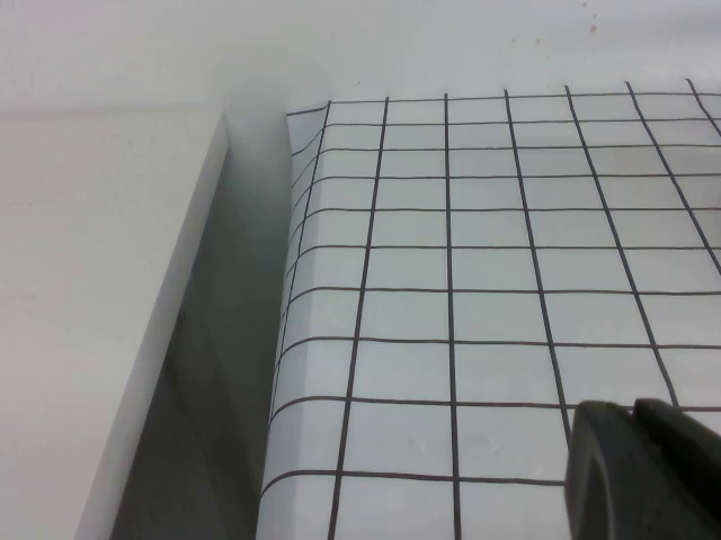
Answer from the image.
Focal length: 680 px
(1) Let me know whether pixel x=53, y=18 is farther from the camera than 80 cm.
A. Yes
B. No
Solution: B.
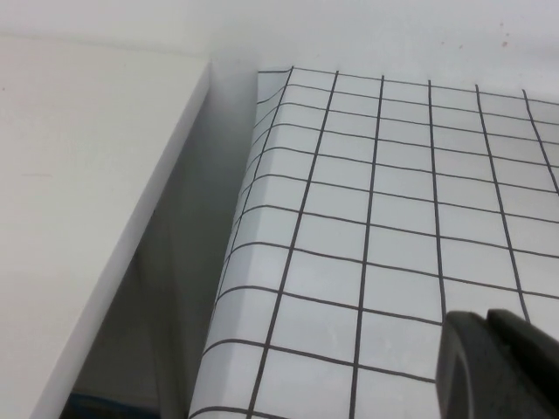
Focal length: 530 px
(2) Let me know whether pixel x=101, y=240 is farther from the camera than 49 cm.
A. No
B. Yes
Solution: A.
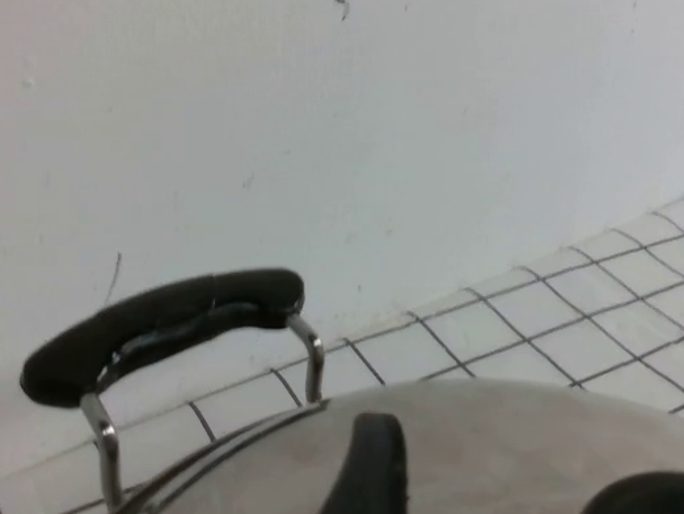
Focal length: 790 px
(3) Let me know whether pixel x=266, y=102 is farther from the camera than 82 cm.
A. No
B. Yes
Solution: A.
